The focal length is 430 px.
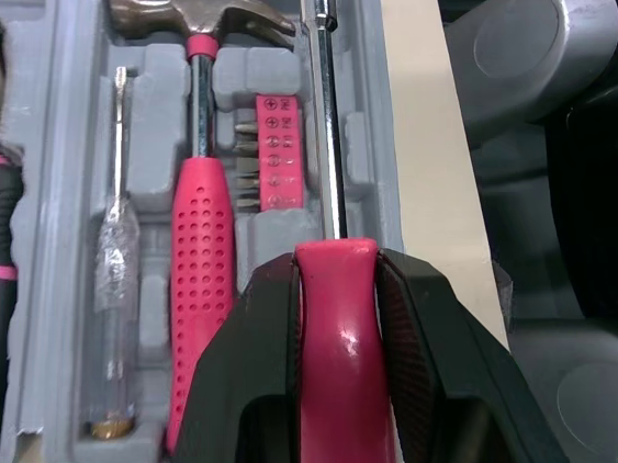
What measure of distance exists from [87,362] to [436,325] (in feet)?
0.41

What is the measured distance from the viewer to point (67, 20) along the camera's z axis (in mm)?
166

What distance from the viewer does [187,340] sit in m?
0.14

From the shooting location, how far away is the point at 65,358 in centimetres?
13.9

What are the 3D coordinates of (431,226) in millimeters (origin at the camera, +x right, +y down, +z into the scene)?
(51, -2, 178)

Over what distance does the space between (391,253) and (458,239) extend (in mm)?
98

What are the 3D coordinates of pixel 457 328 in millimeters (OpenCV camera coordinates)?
(23, 15, 66)

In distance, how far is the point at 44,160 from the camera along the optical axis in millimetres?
155

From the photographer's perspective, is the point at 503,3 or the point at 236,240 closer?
the point at 236,240

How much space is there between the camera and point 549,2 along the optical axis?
0.27 meters

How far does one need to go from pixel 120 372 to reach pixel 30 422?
0.097ft

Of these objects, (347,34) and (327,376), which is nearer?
(327,376)

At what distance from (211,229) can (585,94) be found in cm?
26.8

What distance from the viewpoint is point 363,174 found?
16.5cm

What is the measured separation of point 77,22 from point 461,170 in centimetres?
16.7

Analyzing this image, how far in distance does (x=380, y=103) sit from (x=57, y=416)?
158mm

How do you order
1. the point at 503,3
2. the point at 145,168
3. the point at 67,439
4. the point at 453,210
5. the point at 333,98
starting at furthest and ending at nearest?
the point at 503,3, the point at 453,210, the point at 145,168, the point at 67,439, the point at 333,98

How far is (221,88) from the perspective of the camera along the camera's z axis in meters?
0.17

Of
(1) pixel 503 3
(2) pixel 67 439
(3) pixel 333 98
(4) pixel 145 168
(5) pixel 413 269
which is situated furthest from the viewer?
(1) pixel 503 3

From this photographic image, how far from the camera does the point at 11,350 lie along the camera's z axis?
0.14 meters

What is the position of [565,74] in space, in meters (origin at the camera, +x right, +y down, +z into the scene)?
(0.163, -0.100, 0.271)

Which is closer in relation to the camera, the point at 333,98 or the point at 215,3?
the point at 333,98

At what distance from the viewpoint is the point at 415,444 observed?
0.07 metres
